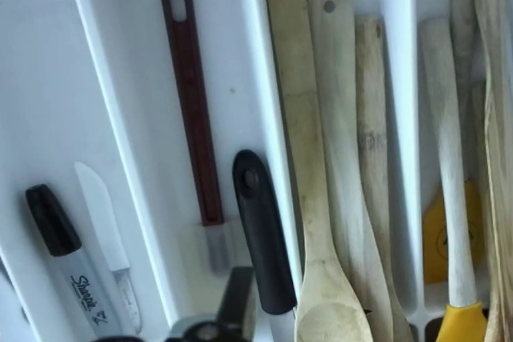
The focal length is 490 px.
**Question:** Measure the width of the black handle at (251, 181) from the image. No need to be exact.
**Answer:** 3 centimetres

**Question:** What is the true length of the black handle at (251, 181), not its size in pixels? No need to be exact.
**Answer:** 12 centimetres

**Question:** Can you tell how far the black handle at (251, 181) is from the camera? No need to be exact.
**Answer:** 36 centimetres

